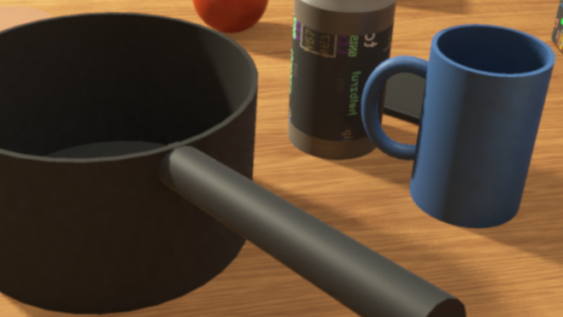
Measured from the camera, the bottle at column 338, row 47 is 501 mm away.
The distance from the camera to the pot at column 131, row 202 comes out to 380 mm.
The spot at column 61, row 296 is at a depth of 409 mm.
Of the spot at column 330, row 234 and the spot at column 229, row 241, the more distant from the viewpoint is the spot at column 229, row 241.
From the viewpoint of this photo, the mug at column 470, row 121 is 452 mm away.
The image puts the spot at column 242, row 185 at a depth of 334 mm.
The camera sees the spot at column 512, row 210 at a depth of 493 mm.
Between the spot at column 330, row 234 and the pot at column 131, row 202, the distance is 124 mm.
